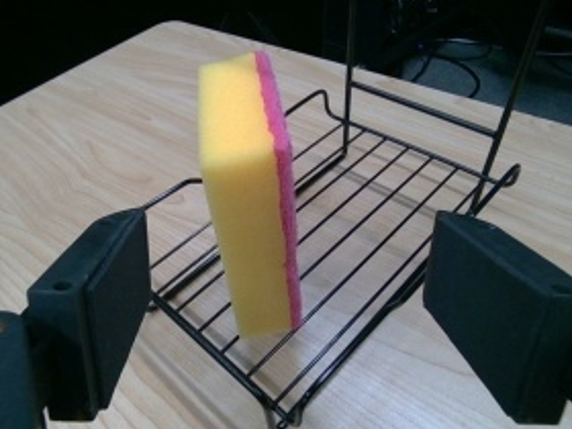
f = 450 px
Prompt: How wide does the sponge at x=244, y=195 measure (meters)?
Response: 0.029

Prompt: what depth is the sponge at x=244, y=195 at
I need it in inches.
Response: 5.7

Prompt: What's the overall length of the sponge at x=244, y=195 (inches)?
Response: 4.8

